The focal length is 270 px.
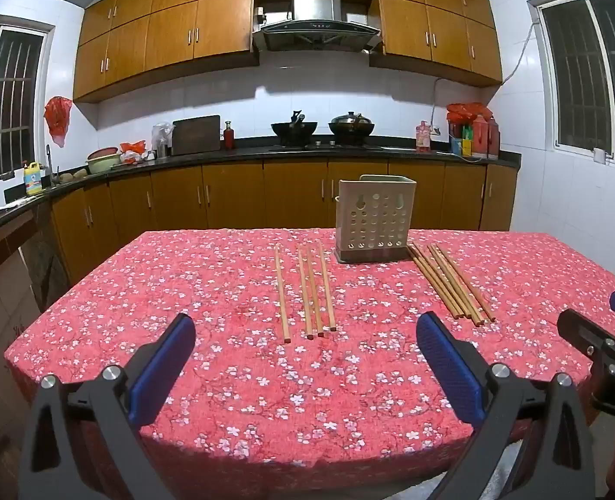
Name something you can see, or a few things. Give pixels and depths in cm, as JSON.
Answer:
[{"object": "beige perforated utensil holder", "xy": [374, 219], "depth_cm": 43.8}, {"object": "red floral table", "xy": [244, 384], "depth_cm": 22.7}]

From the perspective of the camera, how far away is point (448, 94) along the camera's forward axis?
184.6 centimetres

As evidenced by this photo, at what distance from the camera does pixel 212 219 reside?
1.617 metres

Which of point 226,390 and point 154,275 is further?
point 154,275

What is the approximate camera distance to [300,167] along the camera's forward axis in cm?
152.4

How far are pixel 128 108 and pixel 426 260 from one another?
2583 mm

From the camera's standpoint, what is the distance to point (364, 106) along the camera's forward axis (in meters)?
1.897

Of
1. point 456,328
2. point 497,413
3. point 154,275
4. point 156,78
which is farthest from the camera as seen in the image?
point 156,78

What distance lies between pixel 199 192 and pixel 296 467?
5.339 feet

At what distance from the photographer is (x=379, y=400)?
208 millimetres

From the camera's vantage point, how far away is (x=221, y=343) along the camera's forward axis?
0.277 metres

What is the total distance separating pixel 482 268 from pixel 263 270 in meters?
0.403

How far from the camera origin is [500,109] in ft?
5.270

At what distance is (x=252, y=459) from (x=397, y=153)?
167.2cm

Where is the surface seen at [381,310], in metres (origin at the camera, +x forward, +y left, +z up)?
(0.337, -0.098, -0.080)

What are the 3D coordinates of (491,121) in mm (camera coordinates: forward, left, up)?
(1630, -1534, 1058)

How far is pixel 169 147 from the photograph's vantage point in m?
1.891

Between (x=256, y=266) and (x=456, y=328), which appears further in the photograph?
(x=256, y=266)
